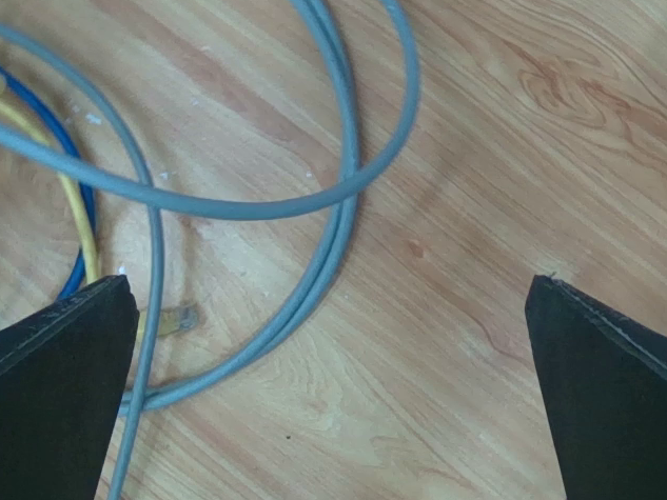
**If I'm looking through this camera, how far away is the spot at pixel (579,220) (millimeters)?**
321

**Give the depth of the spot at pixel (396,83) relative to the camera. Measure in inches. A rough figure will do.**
13

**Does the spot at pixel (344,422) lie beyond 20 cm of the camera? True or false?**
true

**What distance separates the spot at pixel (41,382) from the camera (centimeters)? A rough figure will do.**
10

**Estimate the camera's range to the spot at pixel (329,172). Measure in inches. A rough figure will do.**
13

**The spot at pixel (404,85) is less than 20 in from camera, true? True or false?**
true

